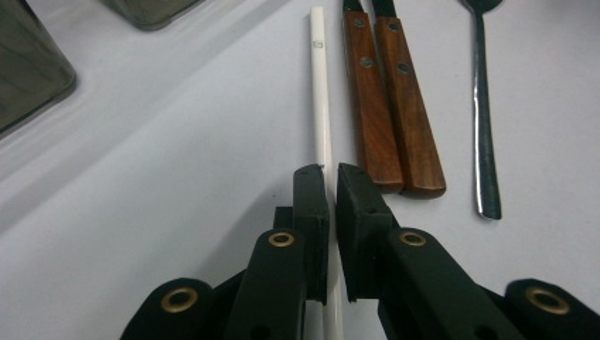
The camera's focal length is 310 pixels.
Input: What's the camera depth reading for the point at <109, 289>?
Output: 9.8 centimetres
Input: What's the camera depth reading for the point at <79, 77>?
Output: 13.1 centimetres
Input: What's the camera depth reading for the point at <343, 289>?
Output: 9.0 centimetres
